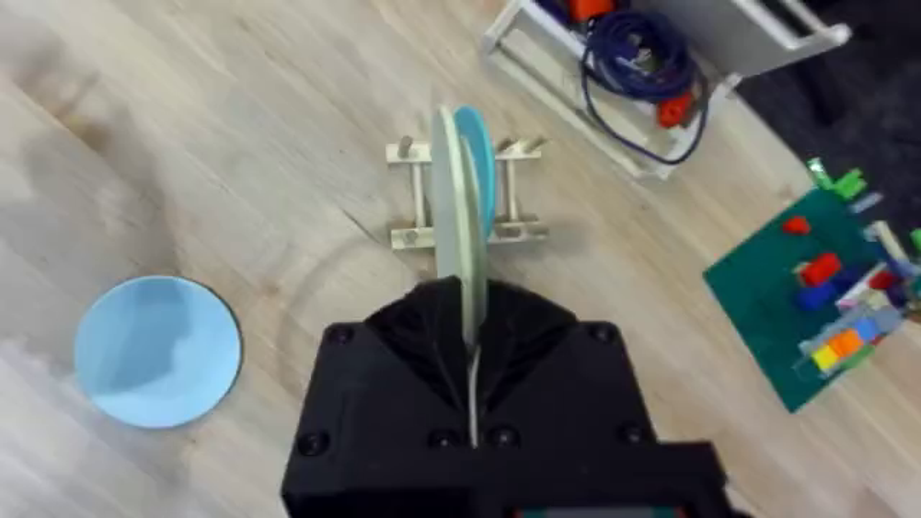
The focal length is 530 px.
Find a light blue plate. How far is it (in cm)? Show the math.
Pixel: (159, 333)
Opposite edges: (158, 276), (158, 428)
Span in the image = 428 − 276 = 152 px
Actual span ≈ 11.4 cm
Distance from the camera = focal length × actual span / span in the image = 530 × 11.4 / 152 = 39.8 cm
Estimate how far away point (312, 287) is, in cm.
41.9
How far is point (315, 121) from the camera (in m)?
0.418
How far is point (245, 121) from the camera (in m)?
0.409
